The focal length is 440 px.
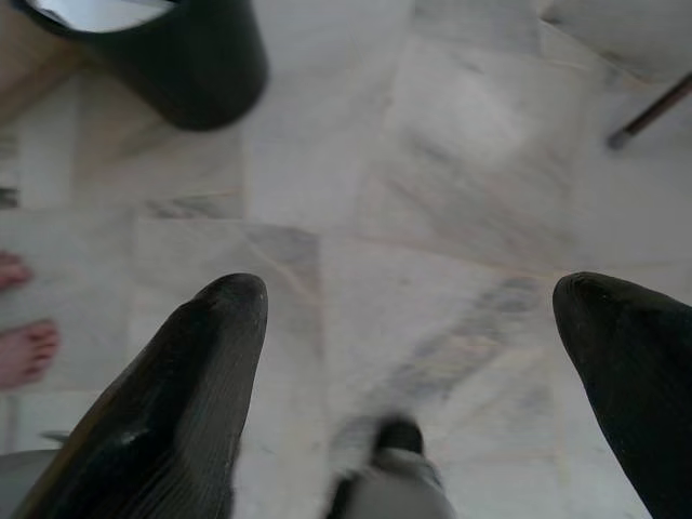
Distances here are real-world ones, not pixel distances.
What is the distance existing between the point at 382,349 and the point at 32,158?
2.506 ft

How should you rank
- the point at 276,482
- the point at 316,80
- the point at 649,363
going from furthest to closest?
the point at 316,80 → the point at 276,482 → the point at 649,363

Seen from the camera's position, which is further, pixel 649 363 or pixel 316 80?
pixel 316 80

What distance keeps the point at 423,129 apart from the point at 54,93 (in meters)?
0.721

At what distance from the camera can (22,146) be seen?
2.825ft

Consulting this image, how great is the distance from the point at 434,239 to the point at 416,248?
32 millimetres

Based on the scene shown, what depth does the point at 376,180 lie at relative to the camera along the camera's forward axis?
73.9cm

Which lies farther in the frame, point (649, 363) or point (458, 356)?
point (458, 356)

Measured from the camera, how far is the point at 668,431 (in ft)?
0.216

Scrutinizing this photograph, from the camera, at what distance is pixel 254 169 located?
0.791 meters

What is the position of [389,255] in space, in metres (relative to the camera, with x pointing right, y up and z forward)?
(0.081, -0.004, 0.706)

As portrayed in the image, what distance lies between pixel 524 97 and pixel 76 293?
35.63 inches

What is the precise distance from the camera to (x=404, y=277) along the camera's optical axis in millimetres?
697

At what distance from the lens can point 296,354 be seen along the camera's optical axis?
2.251 feet

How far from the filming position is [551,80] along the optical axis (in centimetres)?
82.1

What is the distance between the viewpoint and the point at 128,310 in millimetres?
781

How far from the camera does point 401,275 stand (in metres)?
0.698

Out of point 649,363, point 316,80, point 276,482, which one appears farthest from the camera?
point 316,80

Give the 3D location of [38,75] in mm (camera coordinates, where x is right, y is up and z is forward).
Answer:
(-575, 341, 843)

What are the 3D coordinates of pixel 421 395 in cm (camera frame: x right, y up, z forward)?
(12.4, -21.5, 66.0)

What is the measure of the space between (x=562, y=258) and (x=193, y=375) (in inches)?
28.95

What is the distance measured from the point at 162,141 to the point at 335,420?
60.1 centimetres
